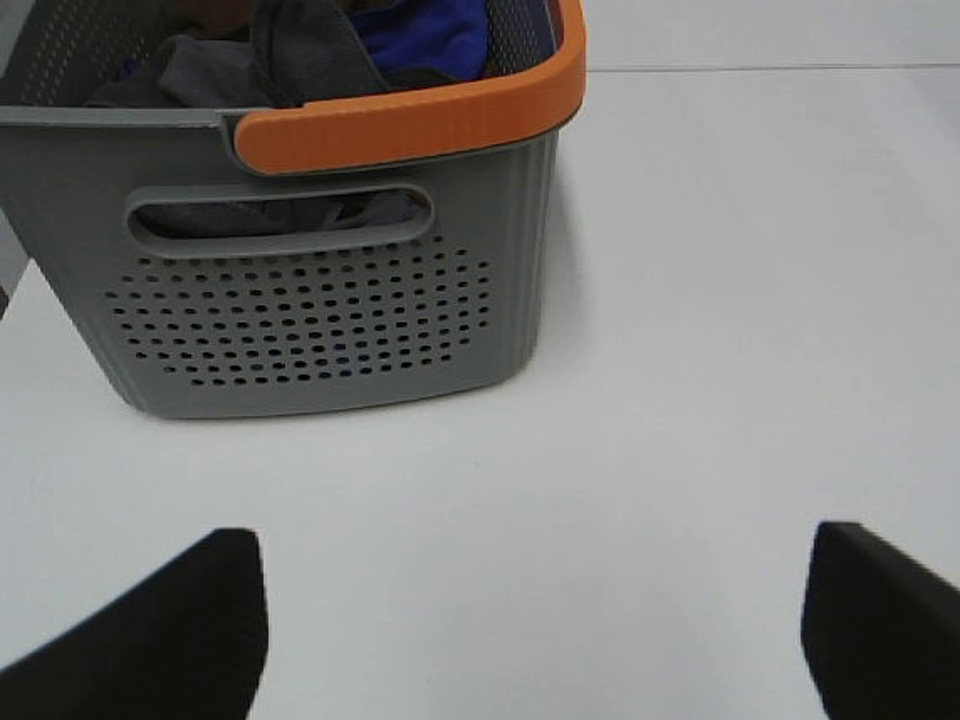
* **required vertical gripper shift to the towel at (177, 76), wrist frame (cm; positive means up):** +6
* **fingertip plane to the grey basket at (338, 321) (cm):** 27
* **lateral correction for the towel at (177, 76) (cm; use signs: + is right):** -19
